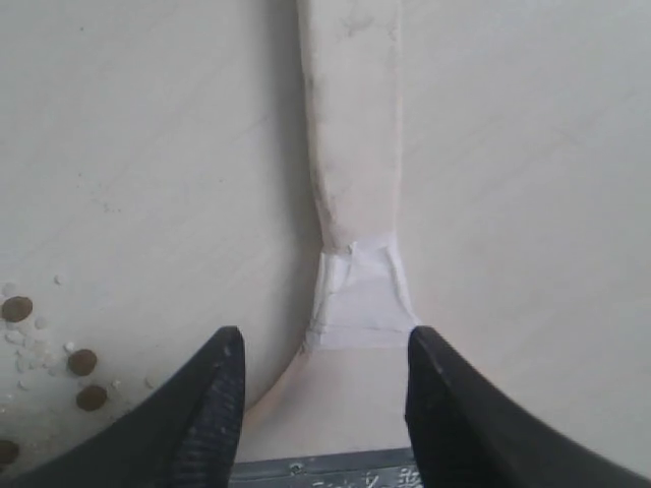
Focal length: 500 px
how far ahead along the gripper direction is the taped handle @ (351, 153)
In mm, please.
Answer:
Around 32 mm to go.
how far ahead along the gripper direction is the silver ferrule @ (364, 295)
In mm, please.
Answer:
Around 27 mm to go.
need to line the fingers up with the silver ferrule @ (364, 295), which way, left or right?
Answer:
Looks like right.
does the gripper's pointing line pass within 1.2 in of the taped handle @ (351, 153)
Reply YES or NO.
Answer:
NO
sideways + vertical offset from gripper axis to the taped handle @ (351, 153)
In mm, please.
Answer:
It's 6 mm to the right and 45 mm up in the gripper's frame.
